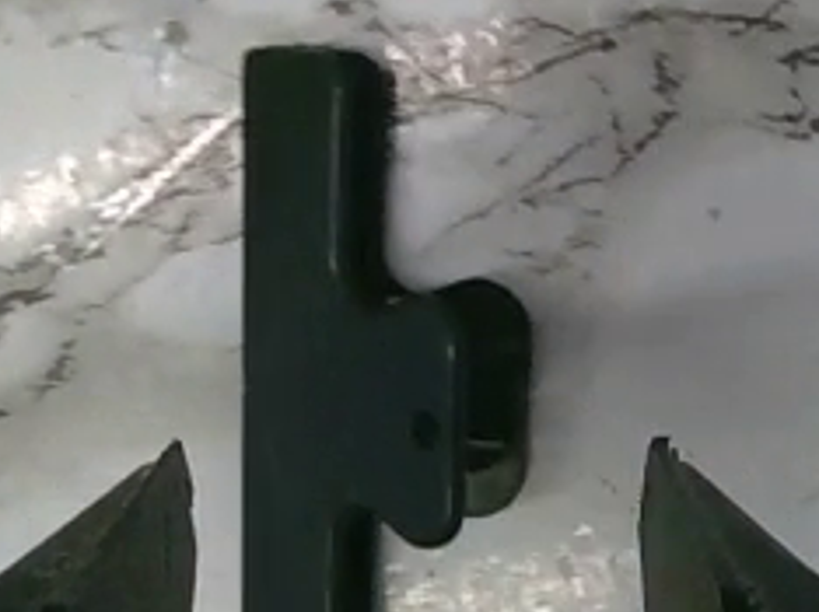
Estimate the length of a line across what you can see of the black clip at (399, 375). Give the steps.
True size ≈ 4.4 cm
Opposite edges: (243, 375), (530, 375)
Size in the image = 530 − 243 = 287 px
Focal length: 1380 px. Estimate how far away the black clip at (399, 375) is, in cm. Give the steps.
Distance = focal length × true size / size in the image = 1380 × 4.4 / 287 = 21.2 cm
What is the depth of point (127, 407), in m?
0.224
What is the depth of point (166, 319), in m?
0.220
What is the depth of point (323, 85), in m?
0.197
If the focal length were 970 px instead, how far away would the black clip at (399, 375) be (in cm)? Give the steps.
Distance = focal length × true size / size in the image = 970 × 4.4 / 287 = 14.9 cm
